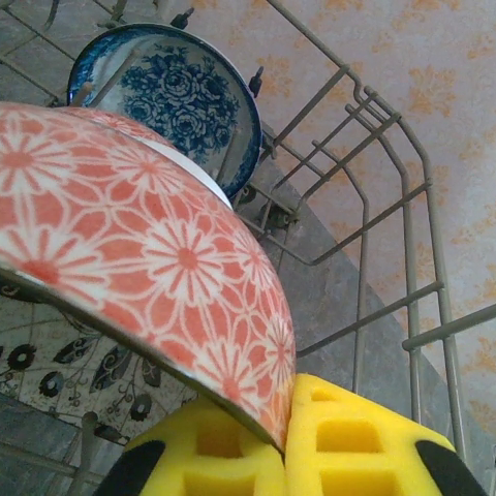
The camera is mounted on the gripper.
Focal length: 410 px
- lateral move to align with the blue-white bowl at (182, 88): Left by 72 mm.
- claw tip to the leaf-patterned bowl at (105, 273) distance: 58 mm.
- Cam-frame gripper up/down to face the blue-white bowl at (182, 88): Up.
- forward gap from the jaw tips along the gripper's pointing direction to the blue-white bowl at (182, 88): 222 mm.
